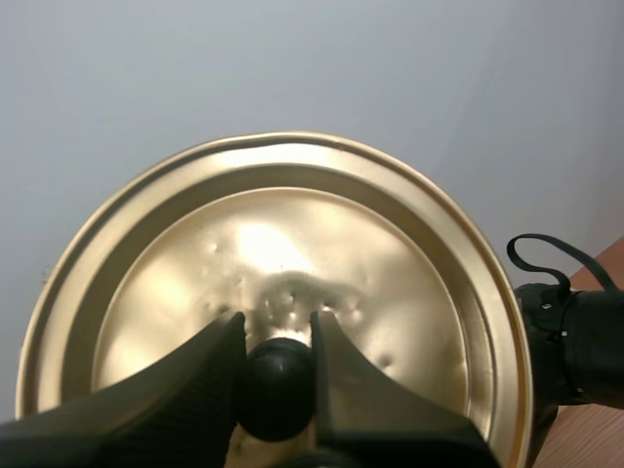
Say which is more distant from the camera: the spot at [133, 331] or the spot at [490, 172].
the spot at [490, 172]
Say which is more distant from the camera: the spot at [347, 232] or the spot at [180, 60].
the spot at [180, 60]
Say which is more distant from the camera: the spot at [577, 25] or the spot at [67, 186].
the spot at [577, 25]
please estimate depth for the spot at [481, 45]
around 17.0 in
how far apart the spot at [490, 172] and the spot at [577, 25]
around 8.3 in
